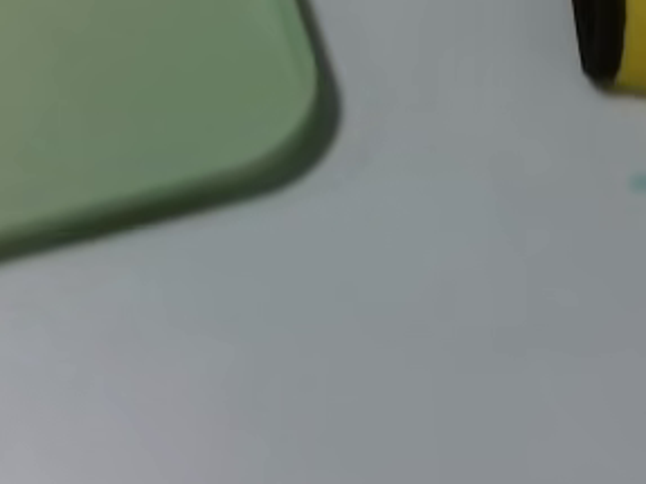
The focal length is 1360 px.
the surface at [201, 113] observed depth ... 38.7 cm
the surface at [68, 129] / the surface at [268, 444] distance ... 10.7 cm
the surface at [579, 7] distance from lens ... 39.5 cm
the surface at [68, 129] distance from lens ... 38.8 cm
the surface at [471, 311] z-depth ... 36.4 cm
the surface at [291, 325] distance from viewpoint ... 36.7 cm
